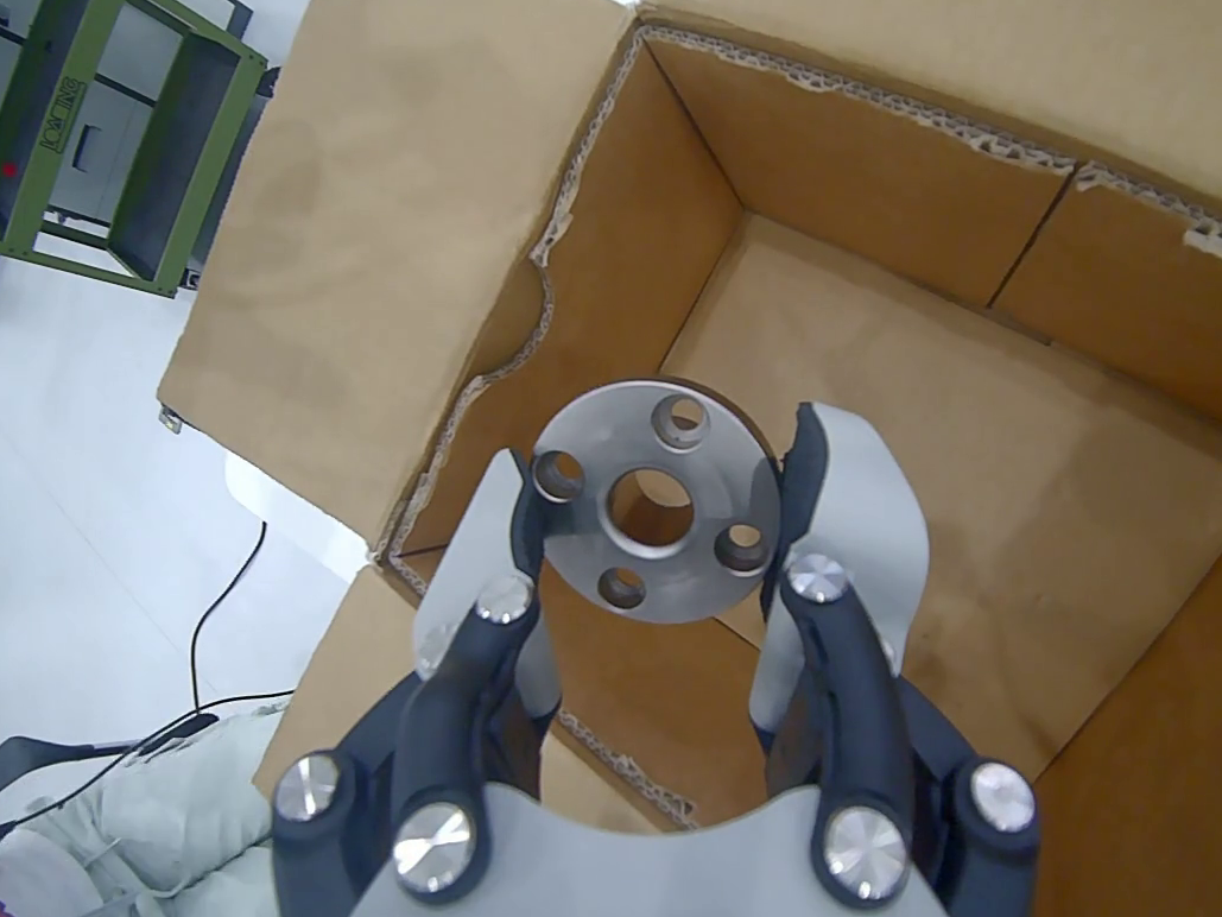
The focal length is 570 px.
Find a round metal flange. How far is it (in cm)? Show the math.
Location: (621, 430)
Endpoints: (656, 380), (656, 621)
Span in the image = 621 - 380 = 241 px
Actual span: about 5.0 cm
Distance = focal length * actual span / span in the image = 570 * 5.0 / 241 = 11.8 cm
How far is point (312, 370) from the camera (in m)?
0.226
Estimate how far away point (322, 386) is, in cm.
22.6
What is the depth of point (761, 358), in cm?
33.0
